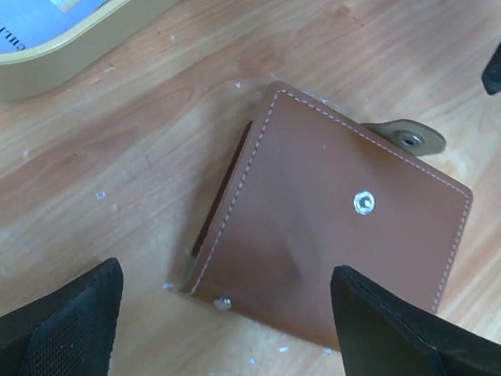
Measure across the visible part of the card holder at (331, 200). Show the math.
Real span ≈ 8.1 cm
Edge pixels: (290, 333), (377, 135)
Apparent span = √((377 - 290)² + (333 - 135)²) = 216 px
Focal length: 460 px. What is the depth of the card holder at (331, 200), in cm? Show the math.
Depth = focal length · real span / apparent span = 460 · 8.1 / 216 = 17.2 cm
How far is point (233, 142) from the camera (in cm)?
17.9
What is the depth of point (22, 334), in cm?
8.7
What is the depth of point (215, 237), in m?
0.154
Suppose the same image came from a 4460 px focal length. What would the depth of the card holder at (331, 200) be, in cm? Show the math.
Depth = focal length · real span / apparent span = 4460 · 8.1 / 216 = 167.2 cm
